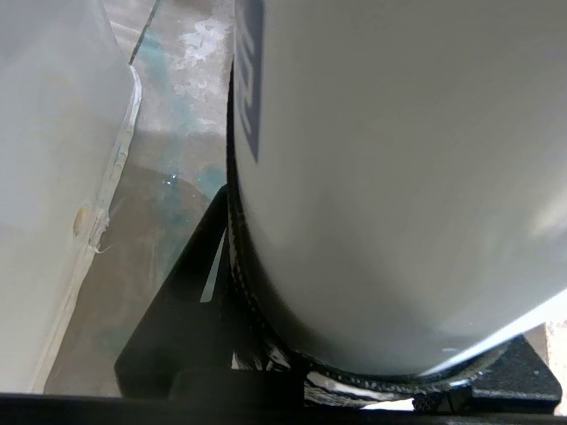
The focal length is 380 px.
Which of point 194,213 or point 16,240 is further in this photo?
point 194,213

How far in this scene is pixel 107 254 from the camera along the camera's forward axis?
9.26 inches

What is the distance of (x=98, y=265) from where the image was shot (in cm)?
23.3

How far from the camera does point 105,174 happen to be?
0.824ft

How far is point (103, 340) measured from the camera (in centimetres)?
21.6

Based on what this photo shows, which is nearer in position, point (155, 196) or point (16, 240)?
point (16, 240)

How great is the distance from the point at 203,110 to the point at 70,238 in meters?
0.126

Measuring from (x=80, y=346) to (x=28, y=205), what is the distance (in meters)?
0.085

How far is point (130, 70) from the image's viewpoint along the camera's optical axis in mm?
267

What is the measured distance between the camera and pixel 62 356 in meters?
0.213

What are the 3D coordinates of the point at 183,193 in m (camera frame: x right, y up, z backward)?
(-0.068, 0.013, -0.256)

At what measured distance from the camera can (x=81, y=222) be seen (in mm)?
233

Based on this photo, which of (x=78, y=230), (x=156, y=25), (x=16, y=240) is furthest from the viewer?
(x=156, y=25)

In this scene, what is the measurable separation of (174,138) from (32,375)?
169mm

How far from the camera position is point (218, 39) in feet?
0.993

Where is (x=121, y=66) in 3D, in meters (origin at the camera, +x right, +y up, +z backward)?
(-0.108, 0.097, -0.250)

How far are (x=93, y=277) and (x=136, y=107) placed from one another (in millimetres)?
121
